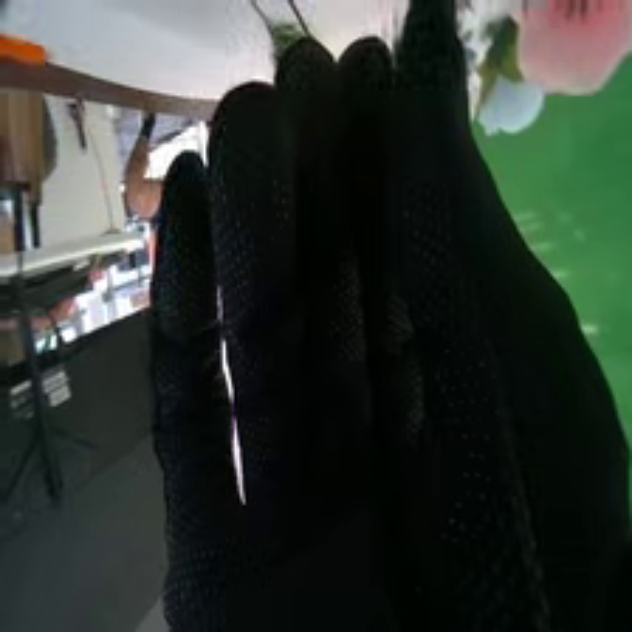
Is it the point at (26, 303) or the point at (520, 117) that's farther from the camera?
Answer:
point at (26, 303)
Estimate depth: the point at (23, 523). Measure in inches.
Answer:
23.4
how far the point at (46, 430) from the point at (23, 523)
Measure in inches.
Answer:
3.9
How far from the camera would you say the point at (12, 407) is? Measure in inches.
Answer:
23.7
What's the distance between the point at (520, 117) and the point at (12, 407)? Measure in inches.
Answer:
32.7
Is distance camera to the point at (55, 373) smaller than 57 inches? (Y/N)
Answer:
Y
